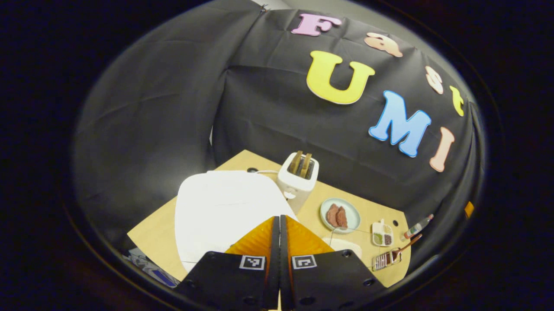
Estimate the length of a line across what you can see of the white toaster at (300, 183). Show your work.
Real span ≈ 13.9 cm
Edge pixels: (279, 170), (312, 191)
Span in pixels = √((312 - 279)² + (191 - 170)²) = 39 px
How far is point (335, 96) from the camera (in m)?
0.595
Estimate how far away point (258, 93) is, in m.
0.720
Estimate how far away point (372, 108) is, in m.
0.545
